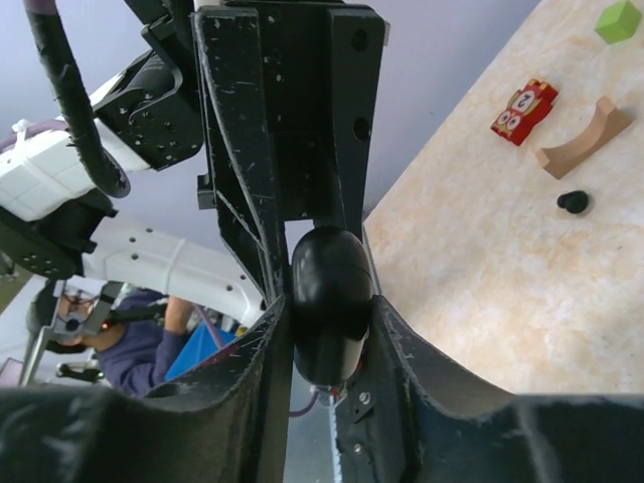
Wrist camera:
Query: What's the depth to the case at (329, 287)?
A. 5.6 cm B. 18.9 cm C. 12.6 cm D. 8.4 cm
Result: C
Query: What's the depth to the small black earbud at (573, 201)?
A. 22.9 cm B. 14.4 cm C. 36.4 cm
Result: C
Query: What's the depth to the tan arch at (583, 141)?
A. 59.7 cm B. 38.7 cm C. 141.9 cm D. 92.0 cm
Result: B
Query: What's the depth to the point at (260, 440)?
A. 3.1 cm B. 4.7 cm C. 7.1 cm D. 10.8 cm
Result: C
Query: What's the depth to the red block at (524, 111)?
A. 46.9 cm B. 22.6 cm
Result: A
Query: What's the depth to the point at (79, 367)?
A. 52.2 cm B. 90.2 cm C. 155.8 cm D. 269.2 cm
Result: D
